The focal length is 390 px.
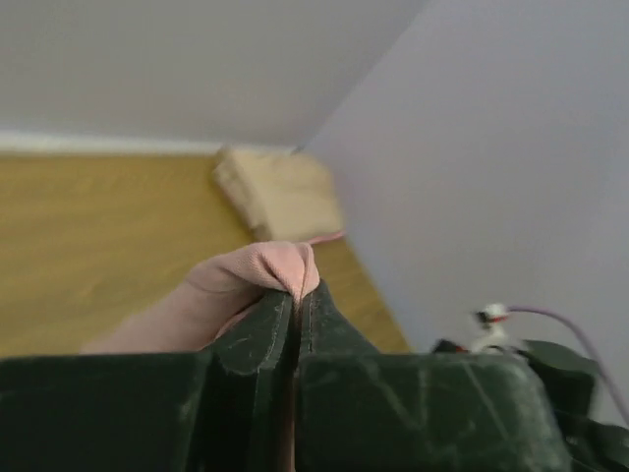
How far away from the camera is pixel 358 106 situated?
87.1cm

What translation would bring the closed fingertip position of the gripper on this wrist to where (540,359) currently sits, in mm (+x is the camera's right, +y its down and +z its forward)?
(240, 107, 251)

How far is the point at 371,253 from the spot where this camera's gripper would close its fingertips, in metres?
0.772

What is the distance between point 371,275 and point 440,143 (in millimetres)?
329

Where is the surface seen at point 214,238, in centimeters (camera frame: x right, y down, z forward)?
(-18.0, -0.6, 67.6)

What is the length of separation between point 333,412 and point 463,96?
804 millimetres

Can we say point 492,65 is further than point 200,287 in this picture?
Yes

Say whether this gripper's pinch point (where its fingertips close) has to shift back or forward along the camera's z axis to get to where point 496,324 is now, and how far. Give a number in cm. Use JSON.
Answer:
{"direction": "forward", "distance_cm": 33.2}

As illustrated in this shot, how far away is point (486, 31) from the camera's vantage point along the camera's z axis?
0.685 meters

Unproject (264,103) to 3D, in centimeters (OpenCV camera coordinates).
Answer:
(-10.3, -27.0, 75.2)

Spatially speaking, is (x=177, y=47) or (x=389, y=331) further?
(x=389, y=331)

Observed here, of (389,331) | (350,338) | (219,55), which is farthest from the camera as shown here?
(389,331)

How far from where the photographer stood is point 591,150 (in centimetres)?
62.1

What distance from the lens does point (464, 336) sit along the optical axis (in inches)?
31.63

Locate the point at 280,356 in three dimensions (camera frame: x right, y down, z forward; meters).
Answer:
(-0.007, 0.022, 0.075)

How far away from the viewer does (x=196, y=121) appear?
0.695m

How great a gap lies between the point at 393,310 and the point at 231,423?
871 mm

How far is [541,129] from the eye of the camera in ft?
2.160

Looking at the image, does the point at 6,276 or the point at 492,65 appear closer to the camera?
the point at 6,276

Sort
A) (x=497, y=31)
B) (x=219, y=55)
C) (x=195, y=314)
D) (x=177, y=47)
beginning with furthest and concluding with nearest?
(x=497, y=31)
(x=219, y=55)
(x=177, y=47)
(x=195, y=314)

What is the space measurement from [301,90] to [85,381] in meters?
0.805

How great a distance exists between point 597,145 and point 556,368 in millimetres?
422

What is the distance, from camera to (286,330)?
0.300 feet

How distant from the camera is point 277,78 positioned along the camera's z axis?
0.704 meters

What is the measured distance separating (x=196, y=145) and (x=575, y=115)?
67.5 cm

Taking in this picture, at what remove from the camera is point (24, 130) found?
1.748ft

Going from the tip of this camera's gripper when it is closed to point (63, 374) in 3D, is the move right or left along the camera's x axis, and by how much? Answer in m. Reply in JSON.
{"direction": "left", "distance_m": 0.017}
